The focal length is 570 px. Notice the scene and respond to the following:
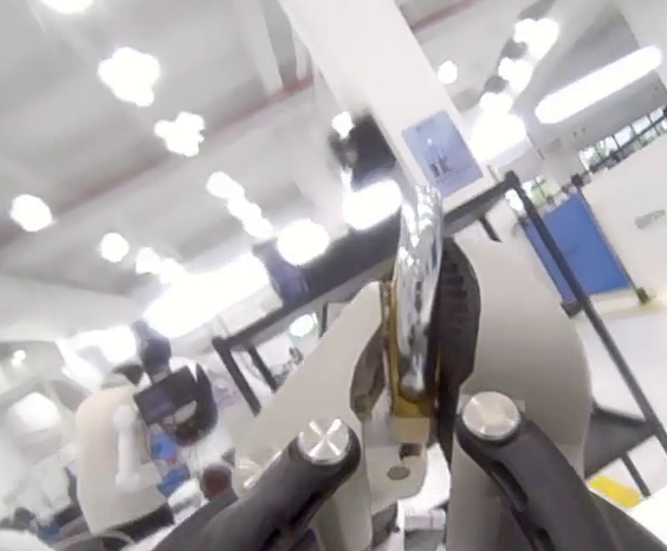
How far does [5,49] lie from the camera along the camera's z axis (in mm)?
4925

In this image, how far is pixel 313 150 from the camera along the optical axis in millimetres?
7455

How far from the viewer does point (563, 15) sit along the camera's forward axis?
6903mm

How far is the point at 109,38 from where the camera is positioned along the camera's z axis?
526.3cm

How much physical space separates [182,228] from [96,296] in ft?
5.486

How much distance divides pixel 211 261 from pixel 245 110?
1998 millimetres

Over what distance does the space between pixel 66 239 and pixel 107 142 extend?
164.7cm

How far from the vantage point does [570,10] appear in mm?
6827

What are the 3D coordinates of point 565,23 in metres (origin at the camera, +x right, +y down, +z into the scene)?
(2.979, -3.290, 6.973)

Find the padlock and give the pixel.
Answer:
[415,264]

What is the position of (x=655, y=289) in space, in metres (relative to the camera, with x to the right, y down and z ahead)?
(2.215, 0.081, 3.611)

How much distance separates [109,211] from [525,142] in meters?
5.298

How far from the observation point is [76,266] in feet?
26.263

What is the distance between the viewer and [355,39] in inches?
176.88

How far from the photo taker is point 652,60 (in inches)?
268.19
